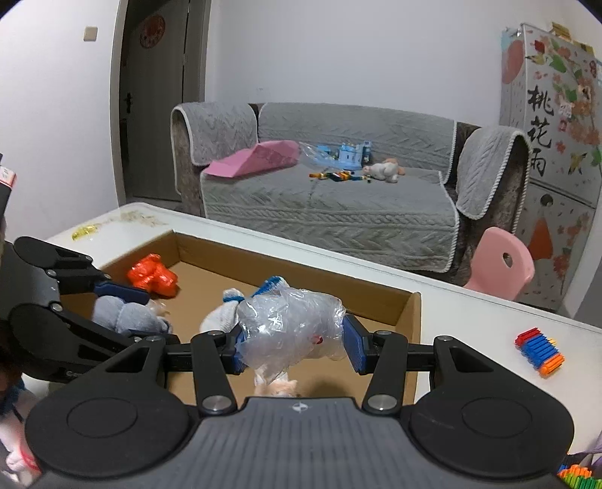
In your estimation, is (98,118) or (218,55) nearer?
(98,118)

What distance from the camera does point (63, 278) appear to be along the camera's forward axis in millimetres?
151

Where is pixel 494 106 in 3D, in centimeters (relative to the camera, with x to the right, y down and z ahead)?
(108.1, -83.0, 110.4)

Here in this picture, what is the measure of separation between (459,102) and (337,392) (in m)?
1.618

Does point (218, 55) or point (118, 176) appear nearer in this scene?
point (118, 176)

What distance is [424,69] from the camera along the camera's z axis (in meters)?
1.194

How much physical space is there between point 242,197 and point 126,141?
1827mm

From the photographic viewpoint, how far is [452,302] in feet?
1.052

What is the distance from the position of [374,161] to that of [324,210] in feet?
1.823

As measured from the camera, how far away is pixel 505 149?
0.659 metres

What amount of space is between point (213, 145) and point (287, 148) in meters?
0.398

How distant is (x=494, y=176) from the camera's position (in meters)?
0.718

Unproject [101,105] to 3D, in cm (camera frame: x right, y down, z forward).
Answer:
(-109.2, -83.4, 108.5)

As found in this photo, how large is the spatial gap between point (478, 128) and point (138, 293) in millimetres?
1588

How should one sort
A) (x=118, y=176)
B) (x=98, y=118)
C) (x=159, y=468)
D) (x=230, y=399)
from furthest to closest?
(x=118, y=176) → (x=98, y=118) → (x=230, y=399) → (x=159, y=468)

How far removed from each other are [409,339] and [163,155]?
2.376 meters

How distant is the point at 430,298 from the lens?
328mm

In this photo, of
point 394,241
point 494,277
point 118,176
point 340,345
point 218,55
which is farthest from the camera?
point 218,55

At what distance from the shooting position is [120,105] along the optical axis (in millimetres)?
1931

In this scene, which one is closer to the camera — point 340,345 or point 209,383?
point 209,383

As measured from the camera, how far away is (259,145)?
1.092m

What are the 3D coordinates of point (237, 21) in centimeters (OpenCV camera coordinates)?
(-44.2, -168.4, 144.3)

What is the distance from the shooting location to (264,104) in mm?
1601
